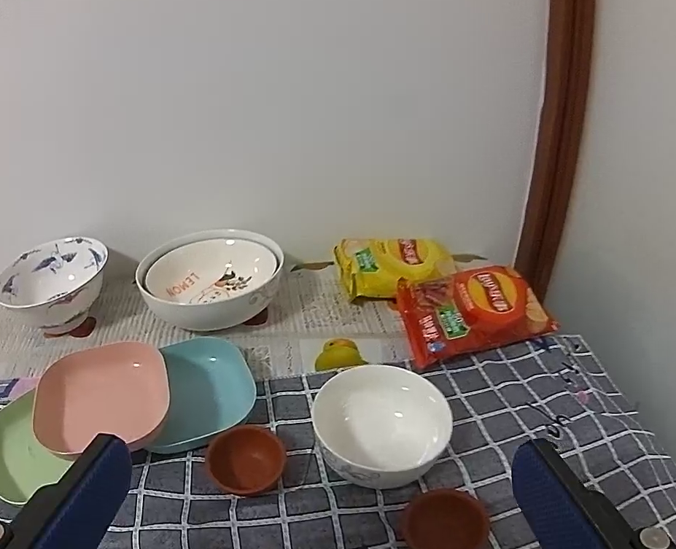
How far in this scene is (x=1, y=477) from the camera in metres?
0.32

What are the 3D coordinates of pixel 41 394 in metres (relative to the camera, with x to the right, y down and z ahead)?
(-0.298, 0.115, 0.369)

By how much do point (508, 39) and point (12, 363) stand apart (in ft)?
2.79

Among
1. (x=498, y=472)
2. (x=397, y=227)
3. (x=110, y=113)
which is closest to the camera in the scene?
(x=498, y=472)

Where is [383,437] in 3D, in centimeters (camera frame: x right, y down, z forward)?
(4.5, 15.4, 40.8)

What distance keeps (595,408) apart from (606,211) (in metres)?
0.31

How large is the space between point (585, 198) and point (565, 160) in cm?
7.0

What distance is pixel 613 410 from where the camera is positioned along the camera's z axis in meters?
0.45

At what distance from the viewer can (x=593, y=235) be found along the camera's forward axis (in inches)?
24.73

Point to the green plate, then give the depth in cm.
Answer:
(22, 457), 35.9 cm

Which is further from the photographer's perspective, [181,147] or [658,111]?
[181,147]

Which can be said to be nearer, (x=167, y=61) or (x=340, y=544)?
(x=340, y=544)

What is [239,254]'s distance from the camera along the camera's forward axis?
64.6 centimetres

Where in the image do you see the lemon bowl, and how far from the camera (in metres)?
(208,278), 0.634 metres

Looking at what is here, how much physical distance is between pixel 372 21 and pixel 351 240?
320 mm

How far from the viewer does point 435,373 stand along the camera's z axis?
19.63 inches

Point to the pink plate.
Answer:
(102, 396)

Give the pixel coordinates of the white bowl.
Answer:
[381,424]

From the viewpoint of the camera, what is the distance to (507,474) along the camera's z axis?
37.0 centimetres

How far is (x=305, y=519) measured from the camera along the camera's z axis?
334 mm

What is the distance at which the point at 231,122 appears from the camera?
1.935ft
